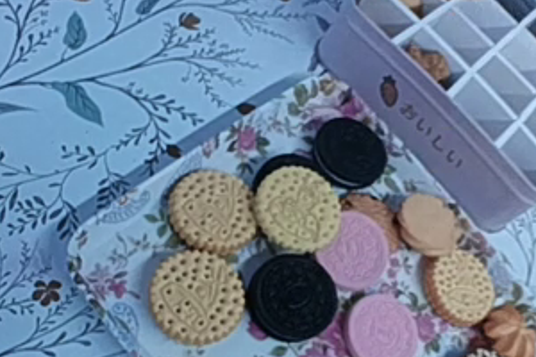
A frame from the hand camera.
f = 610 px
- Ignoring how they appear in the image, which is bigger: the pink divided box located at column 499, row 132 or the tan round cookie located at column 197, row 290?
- the pink divided box
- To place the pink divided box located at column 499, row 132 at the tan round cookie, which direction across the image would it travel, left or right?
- left
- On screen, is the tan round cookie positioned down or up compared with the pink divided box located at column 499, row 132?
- down
